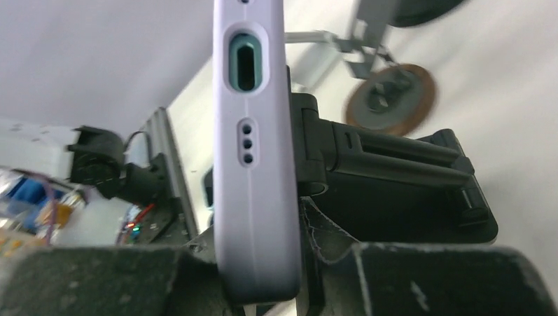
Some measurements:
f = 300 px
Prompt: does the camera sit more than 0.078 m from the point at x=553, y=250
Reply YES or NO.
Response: YES

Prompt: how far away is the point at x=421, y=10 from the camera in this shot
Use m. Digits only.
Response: 0.320

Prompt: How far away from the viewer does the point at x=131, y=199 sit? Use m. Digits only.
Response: 0.486

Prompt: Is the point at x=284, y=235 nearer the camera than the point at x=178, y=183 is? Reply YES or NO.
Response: YES

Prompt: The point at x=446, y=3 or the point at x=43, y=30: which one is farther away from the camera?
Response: point at x=43, y=30

